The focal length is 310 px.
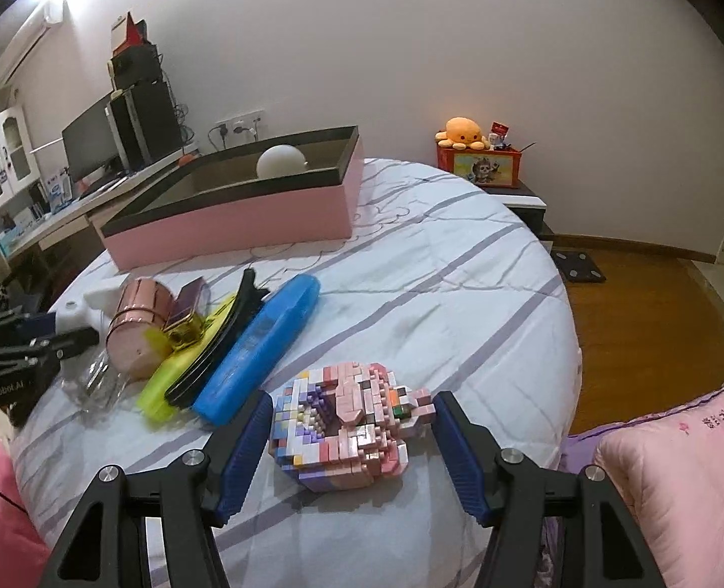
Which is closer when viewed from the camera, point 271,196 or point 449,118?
point 271,196

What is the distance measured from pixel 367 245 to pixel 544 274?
5.25 inches

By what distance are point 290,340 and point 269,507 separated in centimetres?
8.9

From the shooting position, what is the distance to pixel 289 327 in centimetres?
16.1

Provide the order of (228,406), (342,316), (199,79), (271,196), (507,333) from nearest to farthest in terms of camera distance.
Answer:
(228,406) < (507,333) < (342,316) < (271,196) < (199,79)

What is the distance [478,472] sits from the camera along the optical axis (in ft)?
0.21

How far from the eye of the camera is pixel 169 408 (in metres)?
0.13

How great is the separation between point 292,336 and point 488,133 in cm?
141.4

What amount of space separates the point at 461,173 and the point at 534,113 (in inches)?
21.58

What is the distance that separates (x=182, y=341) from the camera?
15.4cm

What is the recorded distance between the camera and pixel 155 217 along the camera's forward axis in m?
0.24

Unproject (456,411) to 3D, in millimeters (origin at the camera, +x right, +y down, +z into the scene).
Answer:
(31, 38, 92)

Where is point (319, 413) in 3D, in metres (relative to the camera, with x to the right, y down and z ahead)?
(-0.015, 0.043, 0.105)

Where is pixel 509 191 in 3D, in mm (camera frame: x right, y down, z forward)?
(592, -423, 1101)

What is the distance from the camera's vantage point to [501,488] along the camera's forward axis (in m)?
0.06

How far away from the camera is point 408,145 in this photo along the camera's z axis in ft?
4.13

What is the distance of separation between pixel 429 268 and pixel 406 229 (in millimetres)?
60

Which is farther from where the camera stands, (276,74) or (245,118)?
(245,118)

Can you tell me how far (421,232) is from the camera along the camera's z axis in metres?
0.24

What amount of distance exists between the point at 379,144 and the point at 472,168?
425 millimetres

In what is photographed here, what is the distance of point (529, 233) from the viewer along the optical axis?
0.24 m

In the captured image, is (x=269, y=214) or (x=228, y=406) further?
(x=269, y=214)

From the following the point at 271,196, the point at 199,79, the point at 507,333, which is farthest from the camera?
the point at 199,79
